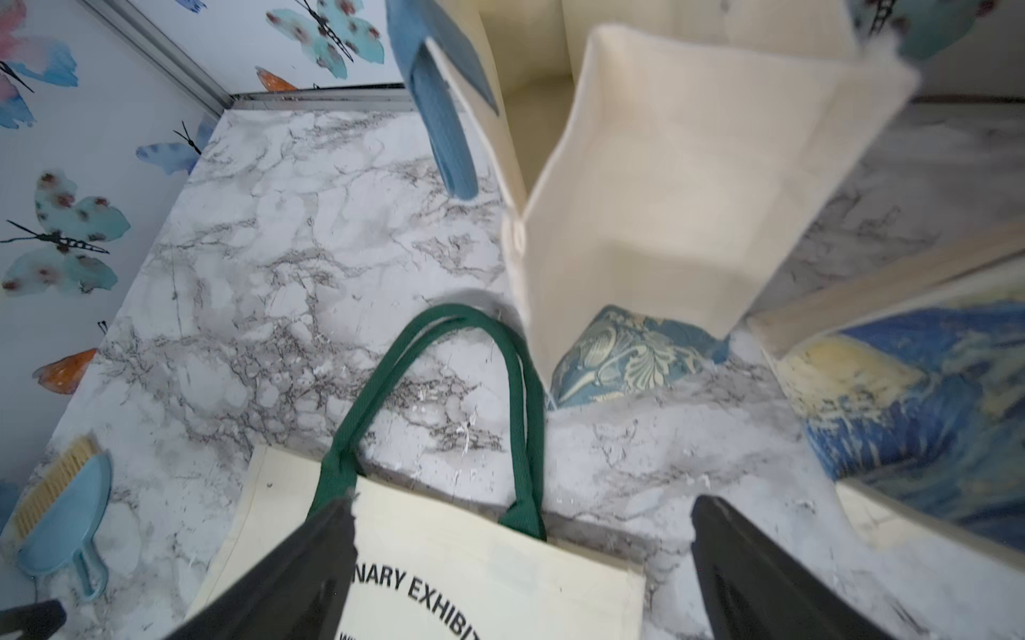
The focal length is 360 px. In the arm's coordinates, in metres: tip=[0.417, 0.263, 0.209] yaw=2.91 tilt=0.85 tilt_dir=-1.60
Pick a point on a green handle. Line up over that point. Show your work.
Green handle: at (443, 318)
Spot straight below the gripper: (573, 485)
Gap right in the image ≈ -0.117 m
Gap up in the image ≈ 0.136 m
Image right, in the arm's axes = (cos(yaw), sin(yaw)) = (cos(2.91), sin(2.91)) = (-0.973, 0.230)
Image up, in the arm's axes = (-sin(yaw), cos(yaw)) = (-0.230, -0.973)
Move = gap right × image right + gap up × image up = -0.117 × (-0.973, 0.230) + 0.136 × (-0.230, -0.973) = (0.083, -0.159) m
Target = tip + move = (0.417, 0.263) + (0.083, -0.159) = (0.500, 0.104) m
Distance to move = √(0.083² + (-0.159)²) = 0.179 m
Lined up already (within 0.02 m)? 0.179 ≥ 0.02, so no
